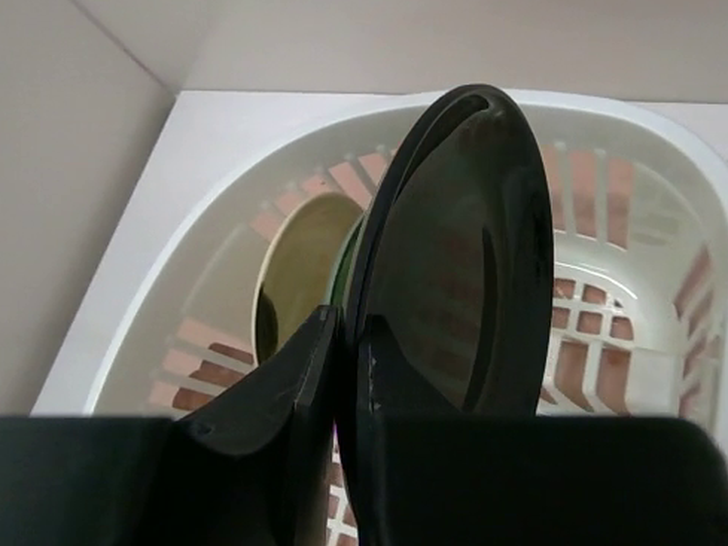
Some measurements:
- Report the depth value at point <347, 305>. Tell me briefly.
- Depth: 127 millimetres.
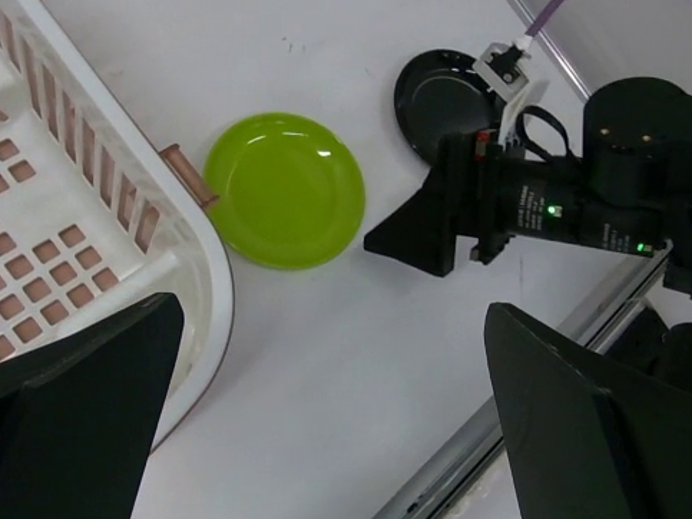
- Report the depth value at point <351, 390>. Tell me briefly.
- Depth: 505 millimetres.
